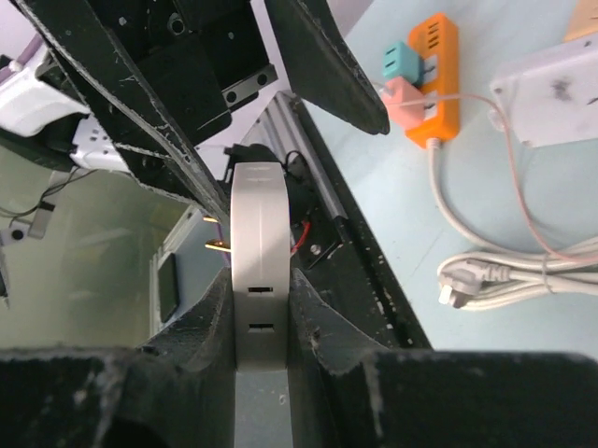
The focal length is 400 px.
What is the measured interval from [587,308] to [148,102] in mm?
336

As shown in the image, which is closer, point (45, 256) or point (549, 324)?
point (549, 324)

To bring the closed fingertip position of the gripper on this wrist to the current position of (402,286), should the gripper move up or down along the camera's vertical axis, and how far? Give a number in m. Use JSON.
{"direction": "down", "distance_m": 0.049}

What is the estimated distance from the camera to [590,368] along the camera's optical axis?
0.117 ft

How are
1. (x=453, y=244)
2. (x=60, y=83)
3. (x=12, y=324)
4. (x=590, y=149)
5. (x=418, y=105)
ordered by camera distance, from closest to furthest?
(x=60, y=83), (x=590, y=149), (x=453, y=244), (x=418, y=105), (x=12, y=324)

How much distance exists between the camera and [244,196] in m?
0.112

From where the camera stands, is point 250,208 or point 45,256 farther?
point 45,256

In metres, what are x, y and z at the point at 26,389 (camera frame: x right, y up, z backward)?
(-0.022, -0.013, -0.030)

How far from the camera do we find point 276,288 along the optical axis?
0.374 feet

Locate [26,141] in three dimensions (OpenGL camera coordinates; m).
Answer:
(-0.321, 0.098, -0.445)

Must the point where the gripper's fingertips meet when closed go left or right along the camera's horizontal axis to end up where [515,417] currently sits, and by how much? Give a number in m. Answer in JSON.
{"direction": "right", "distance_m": 0.030}

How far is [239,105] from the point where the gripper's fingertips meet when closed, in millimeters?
117

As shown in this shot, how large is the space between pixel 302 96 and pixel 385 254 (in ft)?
0.990

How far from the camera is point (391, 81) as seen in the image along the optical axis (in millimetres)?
448

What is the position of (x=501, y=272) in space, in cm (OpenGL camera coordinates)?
(16.4, -3.9, -34.2)

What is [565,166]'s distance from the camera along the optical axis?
0.358m

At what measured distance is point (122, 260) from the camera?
1646 mm

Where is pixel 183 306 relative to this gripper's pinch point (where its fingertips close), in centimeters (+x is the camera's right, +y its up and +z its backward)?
(-23.4, -15.9, -69.1)

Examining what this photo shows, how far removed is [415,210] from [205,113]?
31.5 centimetres

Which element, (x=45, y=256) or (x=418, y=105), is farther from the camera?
(x=45, y=256)

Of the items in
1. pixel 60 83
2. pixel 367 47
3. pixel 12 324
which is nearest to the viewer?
pixel 60 83

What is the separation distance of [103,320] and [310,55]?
1.714 meters

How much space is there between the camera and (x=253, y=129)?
0.844 m

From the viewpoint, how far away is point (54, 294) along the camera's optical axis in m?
1.478

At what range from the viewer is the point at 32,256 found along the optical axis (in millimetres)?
1425

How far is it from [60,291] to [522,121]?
1636 millimetres

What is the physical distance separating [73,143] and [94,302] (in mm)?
1299
